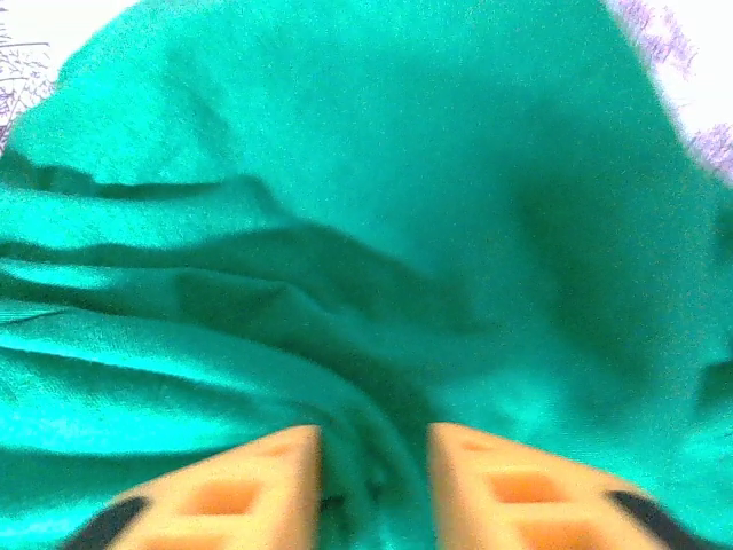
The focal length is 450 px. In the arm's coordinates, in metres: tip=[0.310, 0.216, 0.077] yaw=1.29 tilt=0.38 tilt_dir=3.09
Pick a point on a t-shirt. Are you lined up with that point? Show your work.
T-shirt: at (378, 172)
Going straight down, the gripper lands at: (382, 405)
Offset right in the picture ≈ -0.001 m
Offset up in the picture ≈ 0.062 m
Picture right, in the arm's axes = (cos(yaw), sin(yaw)) = (cos(1.29), sin(1.29)) = (0.277, 0.961)
Picture up, in the arm's axes = (-sin(yaw), cos(yaw)) = (-0.961, 0.277)
Move = offset right × picture right + offset up × picture up = -0.001 × (0.277, 0.961) + 0.062 × (-0.961, 0.277) = (-0.060, 0.016) m
Goal = tip + move = (0.310, 0.216) + (-0.060, 0.016) = (0.250, 0.232) m
Length of the move = √((-0.060)² + 0.016²) = 0.062 m
Lined up (within 0.02 m)? 0.062 ≥ 0.02, so no
